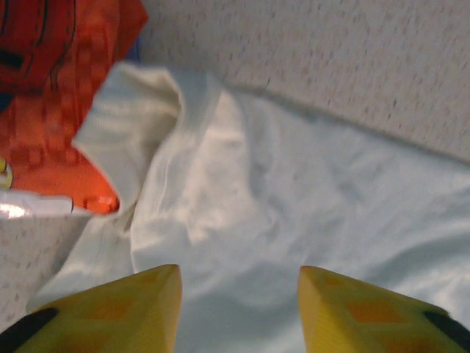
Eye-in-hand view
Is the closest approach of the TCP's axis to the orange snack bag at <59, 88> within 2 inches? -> nope
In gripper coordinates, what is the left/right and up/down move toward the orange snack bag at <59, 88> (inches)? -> left by 3.4 inches, then up by 1.9 inches
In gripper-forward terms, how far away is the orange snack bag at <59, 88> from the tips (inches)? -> 2.7 inches
